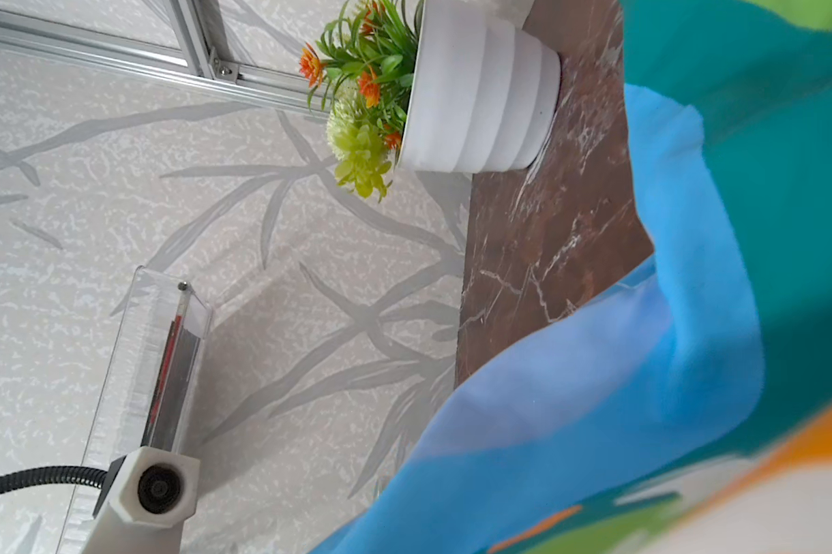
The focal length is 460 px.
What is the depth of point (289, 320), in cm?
63.0
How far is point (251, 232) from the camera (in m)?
0.644
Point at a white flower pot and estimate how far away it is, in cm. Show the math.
Location: (486, 84)
Edges: (414, 79), (556, 102)
Size in pixels = √((556 − 414)² + (102 − 79)²) = 144 px
True size ≈ 11.5 cm
Depth = focal length × true size / size in pixels = 460 × 11.5 / 144 = 36.7 cm
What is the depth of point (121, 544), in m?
0.208
